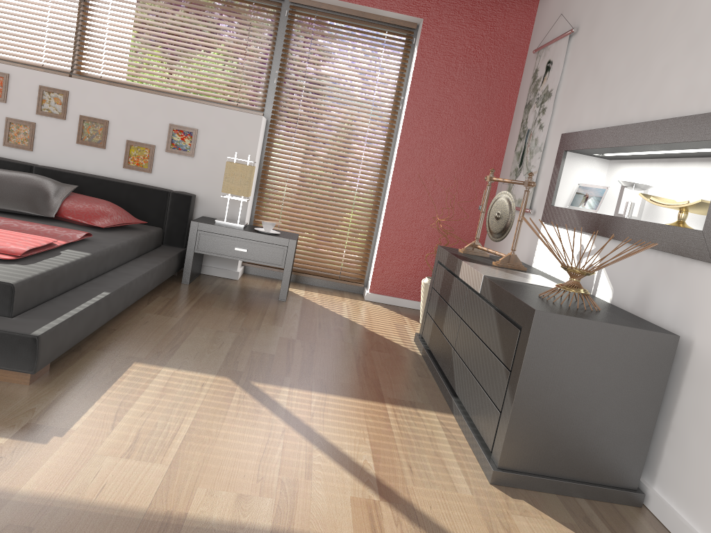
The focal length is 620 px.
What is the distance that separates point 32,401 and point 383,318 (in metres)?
2.54

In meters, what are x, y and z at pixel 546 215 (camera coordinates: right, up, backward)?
(1.09, 0.29, -3.51)

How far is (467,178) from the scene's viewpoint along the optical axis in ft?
15.2

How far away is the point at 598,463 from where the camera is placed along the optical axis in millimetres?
2091

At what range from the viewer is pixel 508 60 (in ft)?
14.8

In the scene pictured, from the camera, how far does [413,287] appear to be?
15.5ft

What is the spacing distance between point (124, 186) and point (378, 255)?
1.87 m

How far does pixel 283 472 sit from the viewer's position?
6.14ft

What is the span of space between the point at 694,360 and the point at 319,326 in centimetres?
211

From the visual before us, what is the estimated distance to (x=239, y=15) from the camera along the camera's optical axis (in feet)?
14.8

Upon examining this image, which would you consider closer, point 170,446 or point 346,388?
point 170,446

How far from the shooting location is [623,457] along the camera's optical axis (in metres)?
2.09

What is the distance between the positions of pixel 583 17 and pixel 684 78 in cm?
135

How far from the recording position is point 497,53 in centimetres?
449

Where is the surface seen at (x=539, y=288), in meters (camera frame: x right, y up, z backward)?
(0.76, -0.09, -2.56)

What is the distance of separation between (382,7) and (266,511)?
3.75 m

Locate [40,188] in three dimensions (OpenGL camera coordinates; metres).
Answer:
(-1.88, 0.47, -3.68)

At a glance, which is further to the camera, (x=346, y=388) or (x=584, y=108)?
(x=584, y=108)

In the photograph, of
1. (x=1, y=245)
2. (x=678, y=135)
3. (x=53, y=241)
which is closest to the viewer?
(x=678, y=135)

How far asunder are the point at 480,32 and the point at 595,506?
347cm

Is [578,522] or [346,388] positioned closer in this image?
[578,522]

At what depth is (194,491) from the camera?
168 centimetres

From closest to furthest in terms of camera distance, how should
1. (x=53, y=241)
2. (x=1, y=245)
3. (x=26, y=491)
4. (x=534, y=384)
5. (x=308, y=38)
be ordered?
(x=26, y=491)
(x=534, y=384)
(x=1, y=245)
(x=53, y=241)
(x=308, y=38)
